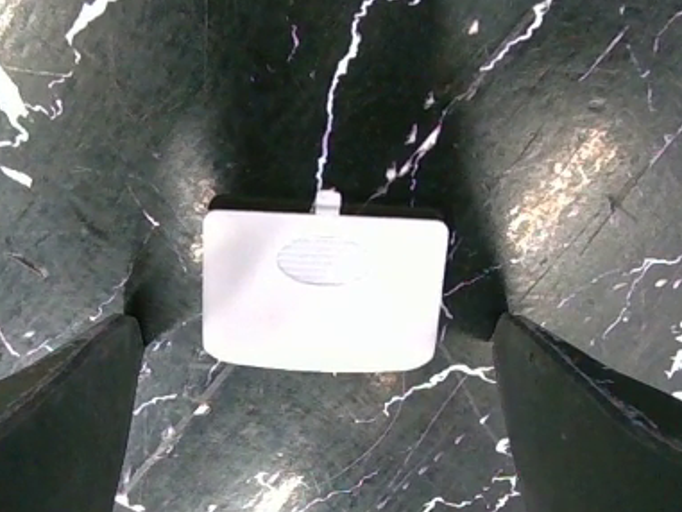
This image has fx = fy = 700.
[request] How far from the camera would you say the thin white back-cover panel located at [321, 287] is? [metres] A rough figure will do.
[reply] 0.15
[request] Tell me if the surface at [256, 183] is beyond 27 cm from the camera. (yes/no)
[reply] no
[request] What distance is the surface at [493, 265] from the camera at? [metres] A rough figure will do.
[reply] 0.15
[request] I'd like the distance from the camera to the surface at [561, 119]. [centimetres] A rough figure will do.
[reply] 13
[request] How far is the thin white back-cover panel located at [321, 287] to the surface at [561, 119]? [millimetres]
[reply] 58
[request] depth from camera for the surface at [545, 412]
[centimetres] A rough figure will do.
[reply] 12
